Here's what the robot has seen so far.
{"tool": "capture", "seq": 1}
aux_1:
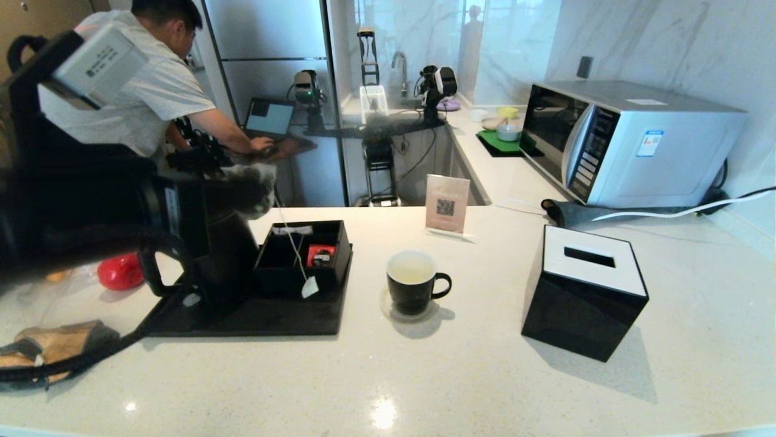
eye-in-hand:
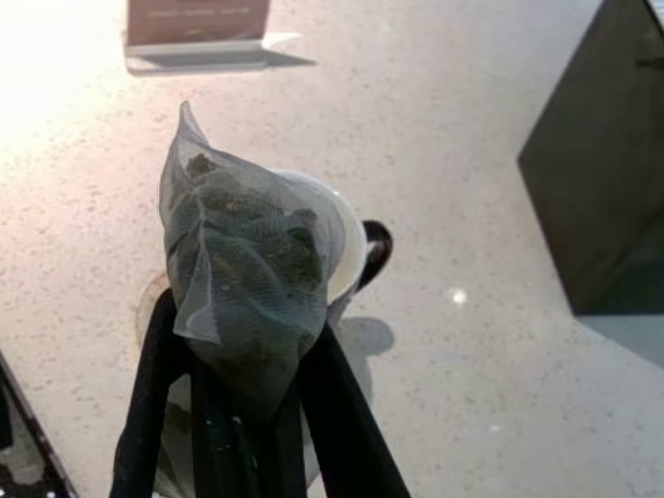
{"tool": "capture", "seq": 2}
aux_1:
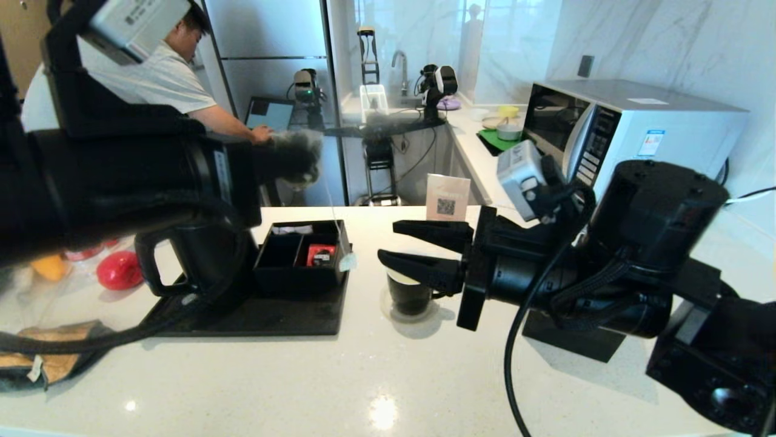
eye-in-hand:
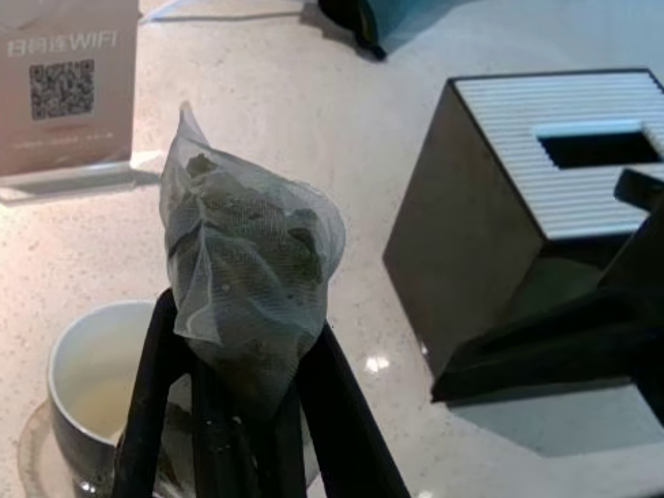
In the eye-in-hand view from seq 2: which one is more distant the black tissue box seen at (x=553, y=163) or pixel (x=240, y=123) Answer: Pixel (x=240, y=123) is the more distant one.
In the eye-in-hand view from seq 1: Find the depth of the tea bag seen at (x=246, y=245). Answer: The depth is 11.2 centimeters.
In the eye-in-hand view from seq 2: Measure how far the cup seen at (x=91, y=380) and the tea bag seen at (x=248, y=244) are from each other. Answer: Just about 35.0 centimeters.
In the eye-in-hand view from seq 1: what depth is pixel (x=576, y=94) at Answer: Its depth is about 56.9 centimeters.
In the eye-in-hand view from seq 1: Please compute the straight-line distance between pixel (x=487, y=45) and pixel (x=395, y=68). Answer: I get 8.2 centimeters.
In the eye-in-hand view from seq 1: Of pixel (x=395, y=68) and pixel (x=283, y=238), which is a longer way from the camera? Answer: Probably pixel (x=395, y=68).
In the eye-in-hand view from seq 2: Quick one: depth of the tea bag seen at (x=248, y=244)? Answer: Roughly 11.2 centimeters from the viewpoint.
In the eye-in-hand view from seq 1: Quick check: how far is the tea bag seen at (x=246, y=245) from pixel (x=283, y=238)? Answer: About 0.5 centimeters apart.
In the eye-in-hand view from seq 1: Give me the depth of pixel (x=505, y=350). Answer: The camera is 55.0 centimeters from pixel (x=505, y=350).
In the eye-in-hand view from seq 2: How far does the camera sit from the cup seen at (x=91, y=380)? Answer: The cup seen at (x=91, y=380) sits about 43.7 centimeters away.
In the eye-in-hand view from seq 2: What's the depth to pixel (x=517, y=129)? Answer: Estimated at 51.7 centimeters.
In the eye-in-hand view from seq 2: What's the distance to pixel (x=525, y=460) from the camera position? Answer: The camera is 55.8 centimeters from pixel (x=525, y=460).
